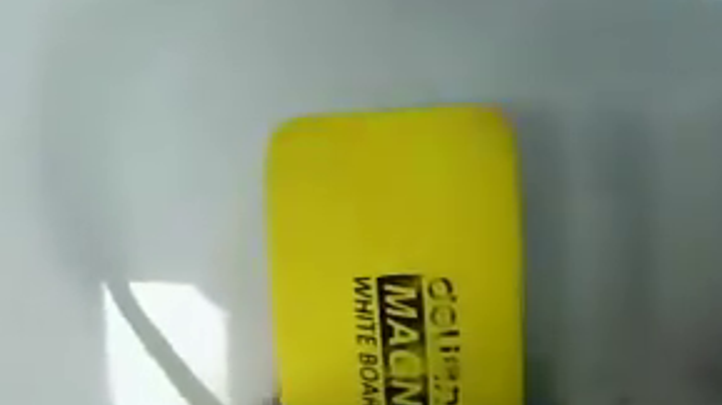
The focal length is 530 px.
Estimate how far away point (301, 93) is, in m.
0.129
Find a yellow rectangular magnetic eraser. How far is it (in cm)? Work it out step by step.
Location: (395, 208)
Edge pixels: (281, 368), (520, 354)
Size in pixels = sqrt((520 - 281)^2 + (368 - 354)^2) = 239 px
True size ≈ 4.3 cm
Depth = focal length * true size / size in pixels = 530 * 4.3 / 239 = 9.5 cm
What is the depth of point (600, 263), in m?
0.124
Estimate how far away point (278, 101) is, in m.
0.129
